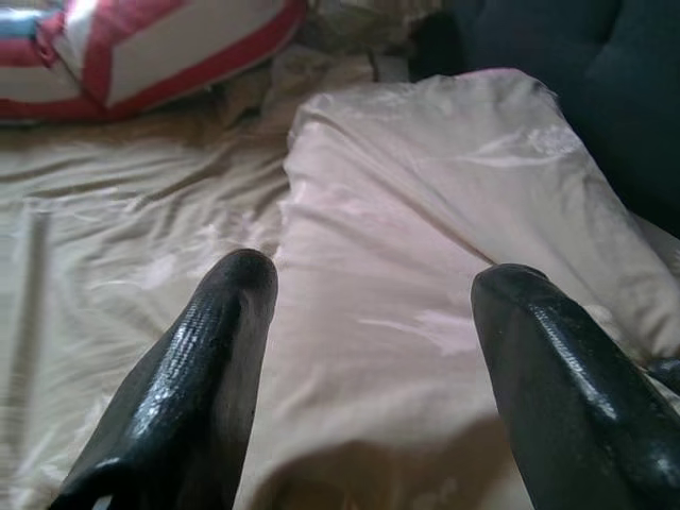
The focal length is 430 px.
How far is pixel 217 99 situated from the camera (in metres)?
0.817

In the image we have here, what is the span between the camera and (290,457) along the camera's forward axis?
262mm

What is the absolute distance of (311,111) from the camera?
0.618 metres

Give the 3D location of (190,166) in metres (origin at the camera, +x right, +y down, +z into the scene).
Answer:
(-0.248, -0.147, 0.701)

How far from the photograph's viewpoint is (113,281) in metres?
0.522

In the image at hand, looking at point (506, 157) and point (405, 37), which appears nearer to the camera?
point (506, 157)

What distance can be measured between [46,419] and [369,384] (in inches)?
12.51

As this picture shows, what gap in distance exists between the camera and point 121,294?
506 mm

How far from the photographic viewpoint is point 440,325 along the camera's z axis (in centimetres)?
32.4

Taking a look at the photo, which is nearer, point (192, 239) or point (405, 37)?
point (192, 239)

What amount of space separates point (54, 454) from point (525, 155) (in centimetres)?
55.2

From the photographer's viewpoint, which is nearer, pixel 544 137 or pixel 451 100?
pixel 544 137

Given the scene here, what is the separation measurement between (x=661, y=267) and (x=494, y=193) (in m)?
0.158

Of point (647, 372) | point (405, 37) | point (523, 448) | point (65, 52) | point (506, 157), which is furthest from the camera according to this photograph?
point (405, 37)

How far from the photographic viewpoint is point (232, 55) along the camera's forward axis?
70.4 cm

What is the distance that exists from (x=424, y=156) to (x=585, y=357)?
463mm

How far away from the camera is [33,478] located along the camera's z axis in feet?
1.158

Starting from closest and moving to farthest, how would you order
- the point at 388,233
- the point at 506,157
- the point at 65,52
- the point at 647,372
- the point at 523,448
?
1. the point at 523,448
2. the point at 647,372
3. the point at 388,233
4. the point at 506,157
5. the point at 65,52

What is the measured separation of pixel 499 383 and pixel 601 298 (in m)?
0.295

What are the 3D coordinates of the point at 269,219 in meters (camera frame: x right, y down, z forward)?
(-0.102, -0.051, 0.605)

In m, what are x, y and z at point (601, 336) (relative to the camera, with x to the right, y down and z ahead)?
(0.042, 0.013, 0.068)

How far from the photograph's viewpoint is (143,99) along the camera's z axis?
30.27 inches

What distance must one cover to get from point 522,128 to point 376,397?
0.404 metres
